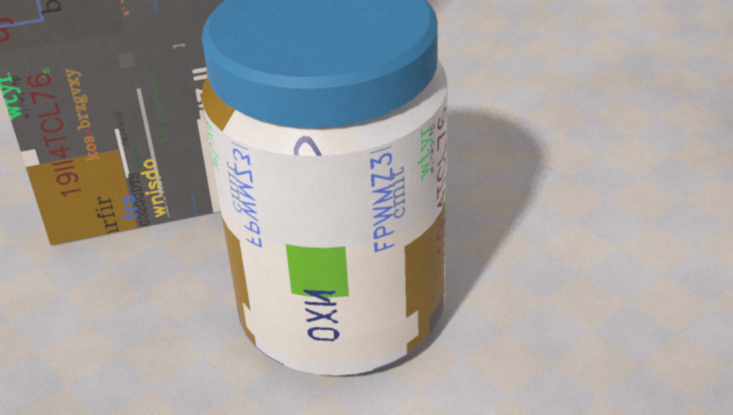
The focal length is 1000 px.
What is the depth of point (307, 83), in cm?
24.0
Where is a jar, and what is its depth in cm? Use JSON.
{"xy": [330, 175], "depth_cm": 25.3}
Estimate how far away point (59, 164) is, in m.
0.341
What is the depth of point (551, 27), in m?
0.470
